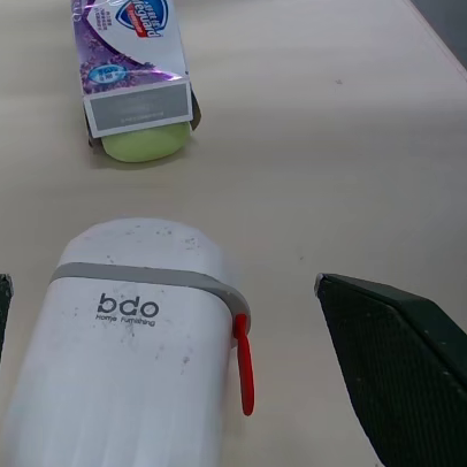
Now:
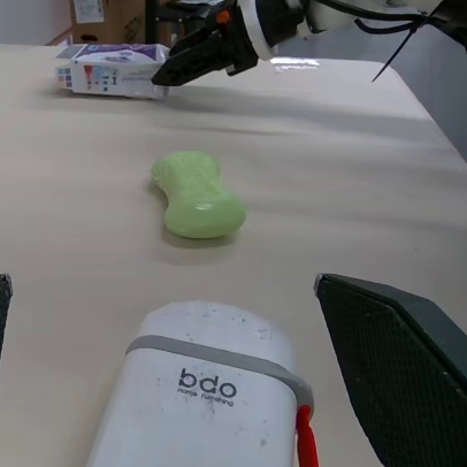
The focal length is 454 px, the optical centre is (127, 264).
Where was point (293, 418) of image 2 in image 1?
[226, 330]
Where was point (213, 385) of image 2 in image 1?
[134, 307]
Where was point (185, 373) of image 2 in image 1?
[105, 298]
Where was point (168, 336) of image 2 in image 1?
[88, 261]
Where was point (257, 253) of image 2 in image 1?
[204, 161]
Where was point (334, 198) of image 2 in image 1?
[288, 89]
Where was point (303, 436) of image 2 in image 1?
[240, 348]
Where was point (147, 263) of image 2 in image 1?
[88, 189]
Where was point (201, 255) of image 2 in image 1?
[145, 172]
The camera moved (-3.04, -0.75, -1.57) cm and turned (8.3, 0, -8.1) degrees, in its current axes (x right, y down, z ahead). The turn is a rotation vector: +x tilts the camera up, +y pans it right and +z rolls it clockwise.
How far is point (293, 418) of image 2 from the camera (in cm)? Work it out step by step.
In image 1: (226, 330)
Lens distortion: small
Corrected for the turn = (226, 330) rotated by (-8.3, 0, 8.1) degrees = (214, 413)
Disparity in x = 214 − 293 = -79 px
Pixels from centre = 214 − 127 = 87 px
Depth = (focal length × move right − pixels from centre × move ahead) / disparity = (454 × (-3.04) − 87 × (-1.57)) / (-79) = (-1380.16 − (-136.59)) / (-79) = -1243.57 / (-79) = 15.7 cm
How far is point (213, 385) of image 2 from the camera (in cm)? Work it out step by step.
In image 1: (134, 307)
Lens distortion: small
Corrected for the turn = (134, 307) rotated by (-8.3, 0, 8.1) degrees = (123, 375)
Disparity in x = 123 − 213 = -90 px
Pixels from centre = 123 − 127 = -4 px
Depth = (focal length × move right − pixels from centre × move ahead) / disparity = (454 × (-3.04) − (-4) × (-1.57)) / (-90) = (-1380.16 − 6.28) / (-90) = -1386.44 / (-90) = 15.4 cm
